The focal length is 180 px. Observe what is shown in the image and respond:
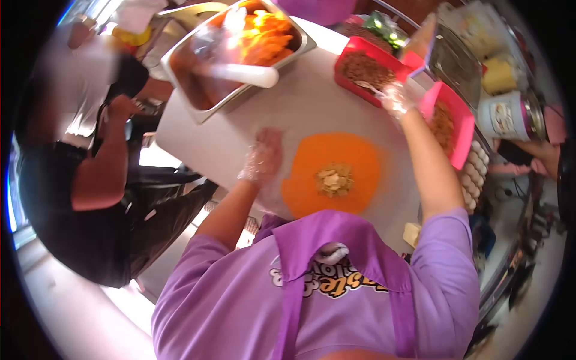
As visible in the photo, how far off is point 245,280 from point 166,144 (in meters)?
0.527

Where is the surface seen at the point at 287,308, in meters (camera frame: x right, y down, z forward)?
(-0.005, 0.128, 0.160)

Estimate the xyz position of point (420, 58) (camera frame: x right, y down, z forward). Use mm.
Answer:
(593, -579, 534)

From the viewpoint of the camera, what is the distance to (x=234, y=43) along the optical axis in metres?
0.319

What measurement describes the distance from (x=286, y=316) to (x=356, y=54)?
583 millimetres

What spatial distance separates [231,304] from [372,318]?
0.497ft

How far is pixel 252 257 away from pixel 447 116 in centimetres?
65.1

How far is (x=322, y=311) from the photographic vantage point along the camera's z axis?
155 mm

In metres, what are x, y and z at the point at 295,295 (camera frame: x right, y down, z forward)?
(0.004, 0.119, 0.171)

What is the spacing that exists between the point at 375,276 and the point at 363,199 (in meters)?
0.352

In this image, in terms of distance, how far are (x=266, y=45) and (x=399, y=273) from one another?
48.1 centimetres

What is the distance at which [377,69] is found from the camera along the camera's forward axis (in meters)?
0.417

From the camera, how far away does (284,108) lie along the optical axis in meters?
0.467

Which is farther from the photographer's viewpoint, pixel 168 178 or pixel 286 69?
pixel 168 178

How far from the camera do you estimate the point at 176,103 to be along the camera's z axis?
1.510 feet

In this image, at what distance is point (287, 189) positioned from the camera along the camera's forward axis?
1.645 ft

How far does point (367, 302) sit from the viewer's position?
0.157m

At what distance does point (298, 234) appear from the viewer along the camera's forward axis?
26.7 centimetres

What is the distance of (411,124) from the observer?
29.5cm
